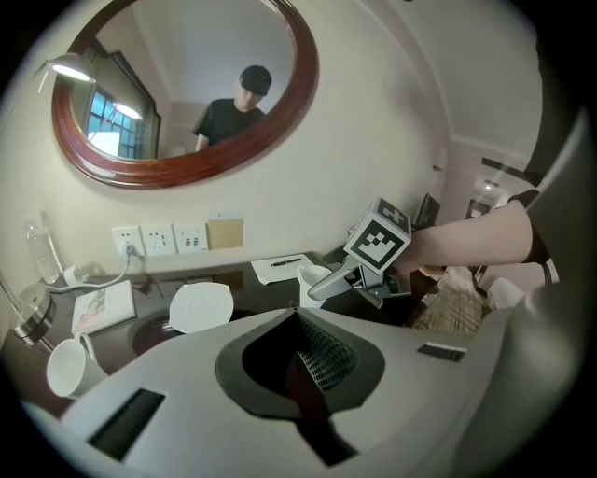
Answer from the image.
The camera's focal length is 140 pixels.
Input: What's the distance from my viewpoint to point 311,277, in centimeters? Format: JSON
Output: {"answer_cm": 32.9}
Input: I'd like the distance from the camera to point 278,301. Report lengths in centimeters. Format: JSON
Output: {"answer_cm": 33.1}
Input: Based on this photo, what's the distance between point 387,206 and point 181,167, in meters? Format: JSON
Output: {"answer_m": 0.419}
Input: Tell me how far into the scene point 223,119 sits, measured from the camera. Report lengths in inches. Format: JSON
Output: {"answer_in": 10.3}
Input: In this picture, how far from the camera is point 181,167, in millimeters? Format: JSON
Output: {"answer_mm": 253}
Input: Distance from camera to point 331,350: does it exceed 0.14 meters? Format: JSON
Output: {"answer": false}
